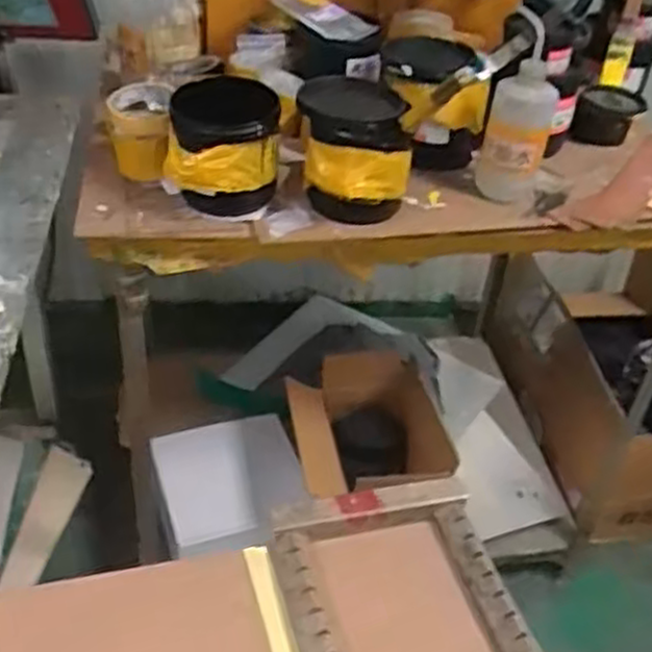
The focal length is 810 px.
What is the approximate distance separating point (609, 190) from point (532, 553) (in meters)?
0.742

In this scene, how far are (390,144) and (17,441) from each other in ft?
3.619

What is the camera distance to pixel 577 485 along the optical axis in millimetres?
1715

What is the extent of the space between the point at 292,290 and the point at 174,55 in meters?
1.064

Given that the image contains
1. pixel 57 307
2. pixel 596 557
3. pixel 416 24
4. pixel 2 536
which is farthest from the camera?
pixel 57 307

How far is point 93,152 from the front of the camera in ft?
3.435

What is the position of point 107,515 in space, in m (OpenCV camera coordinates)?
(-0.488, 0.423, 1.808)

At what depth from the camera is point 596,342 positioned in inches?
72.09

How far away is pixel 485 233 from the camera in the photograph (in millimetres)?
995

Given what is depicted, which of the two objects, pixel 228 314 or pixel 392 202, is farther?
pixel 228 314

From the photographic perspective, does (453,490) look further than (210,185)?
No

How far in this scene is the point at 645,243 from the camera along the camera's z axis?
41.78 inches

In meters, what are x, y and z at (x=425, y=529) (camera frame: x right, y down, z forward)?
(0.087, 0.179, 0.711)

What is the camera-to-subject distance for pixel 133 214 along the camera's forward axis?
963 millimetres

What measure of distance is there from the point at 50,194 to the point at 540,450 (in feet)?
4.166

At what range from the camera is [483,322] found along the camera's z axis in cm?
207.7

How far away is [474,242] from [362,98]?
0.229 meters

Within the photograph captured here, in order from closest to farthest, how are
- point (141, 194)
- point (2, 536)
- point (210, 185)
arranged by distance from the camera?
point (210, 185) < point (141, 194) < point (2, 536)

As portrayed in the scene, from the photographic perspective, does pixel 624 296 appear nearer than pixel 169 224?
No

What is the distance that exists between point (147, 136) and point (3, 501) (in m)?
0.859

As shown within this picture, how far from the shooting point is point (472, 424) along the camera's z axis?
1.755 metres

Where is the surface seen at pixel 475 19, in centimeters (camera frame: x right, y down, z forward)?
(25.7, -52.8, 140.2)

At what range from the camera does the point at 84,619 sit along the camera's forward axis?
2.004 feet
